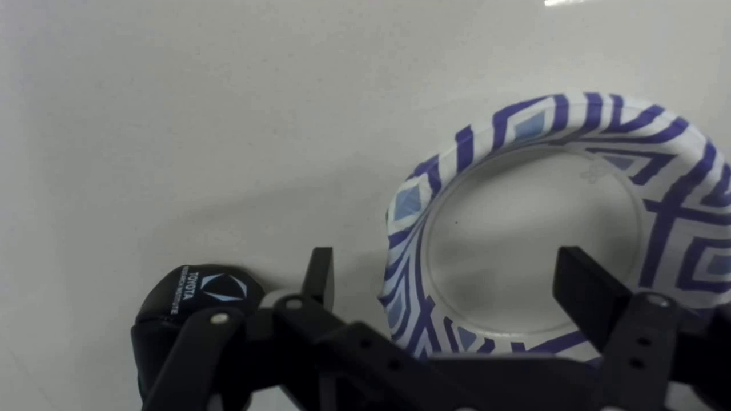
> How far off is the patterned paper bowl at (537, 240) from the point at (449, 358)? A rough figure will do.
12 centimeters
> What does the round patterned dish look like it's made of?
Probably paper
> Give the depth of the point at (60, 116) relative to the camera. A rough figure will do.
18 centimeters
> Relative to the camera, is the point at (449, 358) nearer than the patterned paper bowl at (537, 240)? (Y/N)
Y
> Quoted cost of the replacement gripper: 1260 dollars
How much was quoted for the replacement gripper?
The replacement gripper was quoted at 1260 dollars.
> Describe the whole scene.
A round white dish with a purple and blue geometric design around its rim sits on the right of a plain, pale surface. Dark gripper parts reach in from the bottom, and a black object with white printing is at the lower left. Most of the upper left is empty.
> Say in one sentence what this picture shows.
A gripper's dark fingers are over a pale surface, near a round white dish with a purple and blue pattern and a black object with white lettering.
